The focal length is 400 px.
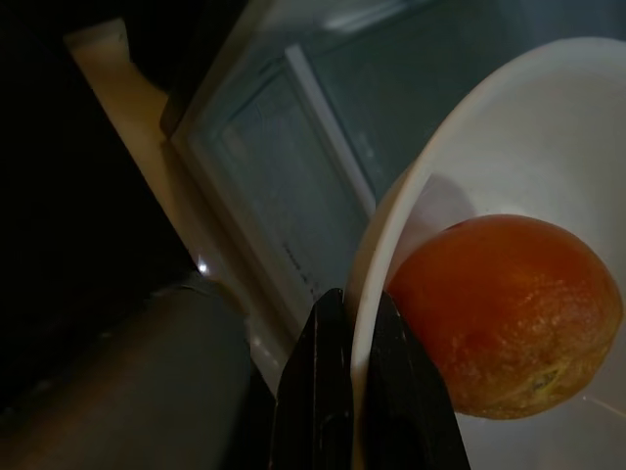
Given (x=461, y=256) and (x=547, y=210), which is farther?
(x=547, y=210)

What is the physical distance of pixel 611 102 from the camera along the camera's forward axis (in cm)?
11.8

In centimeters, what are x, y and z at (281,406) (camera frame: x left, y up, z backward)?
(0.5, -3.0, -6.7)

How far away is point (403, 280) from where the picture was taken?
111 millimetres

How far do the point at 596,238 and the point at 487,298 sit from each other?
0.091 metres

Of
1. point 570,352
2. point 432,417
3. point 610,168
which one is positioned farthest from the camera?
point 610,168

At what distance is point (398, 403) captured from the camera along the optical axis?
0.225ft

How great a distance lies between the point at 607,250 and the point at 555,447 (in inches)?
3.09

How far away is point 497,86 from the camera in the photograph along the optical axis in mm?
83

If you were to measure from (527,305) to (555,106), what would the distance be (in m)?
0.063

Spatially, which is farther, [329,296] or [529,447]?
[529,447]

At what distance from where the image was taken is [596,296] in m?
0.099

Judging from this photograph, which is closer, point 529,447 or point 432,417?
point 432,417

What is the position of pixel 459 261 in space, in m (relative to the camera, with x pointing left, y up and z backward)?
(-0.038, -0.008, -0.104)

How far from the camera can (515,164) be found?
13.7 centimetres

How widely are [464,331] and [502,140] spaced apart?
2.61 inches

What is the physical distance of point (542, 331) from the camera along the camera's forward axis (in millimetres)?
93

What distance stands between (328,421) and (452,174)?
0.088 m

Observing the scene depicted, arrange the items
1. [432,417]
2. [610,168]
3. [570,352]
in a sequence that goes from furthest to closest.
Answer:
1. [610,168]
2. [570,352]
3. [432,417]

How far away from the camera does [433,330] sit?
101mm

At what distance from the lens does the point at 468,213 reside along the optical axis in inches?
5.42

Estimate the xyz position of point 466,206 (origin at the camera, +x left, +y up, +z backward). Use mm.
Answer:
(-53, 8, -136)

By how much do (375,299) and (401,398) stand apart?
0.018 metres
